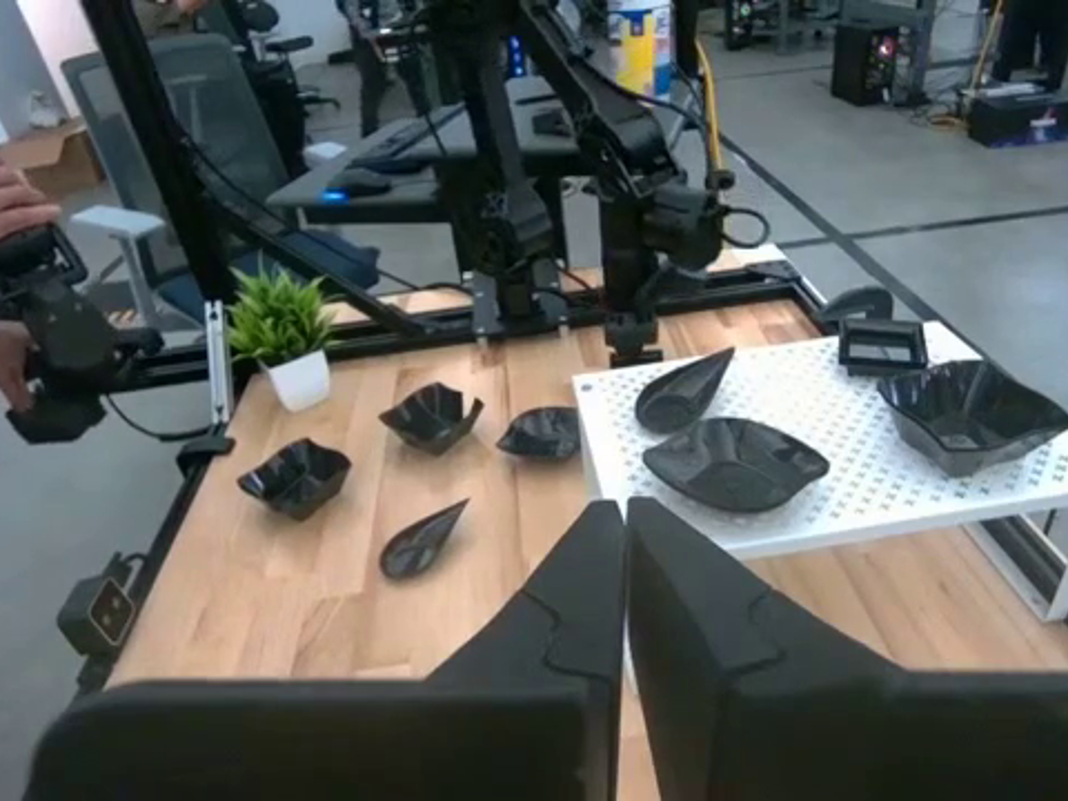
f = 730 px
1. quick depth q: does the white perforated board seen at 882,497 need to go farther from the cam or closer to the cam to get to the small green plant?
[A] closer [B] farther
B
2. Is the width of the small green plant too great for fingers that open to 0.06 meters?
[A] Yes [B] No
A
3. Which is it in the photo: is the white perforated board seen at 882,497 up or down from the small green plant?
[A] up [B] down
B
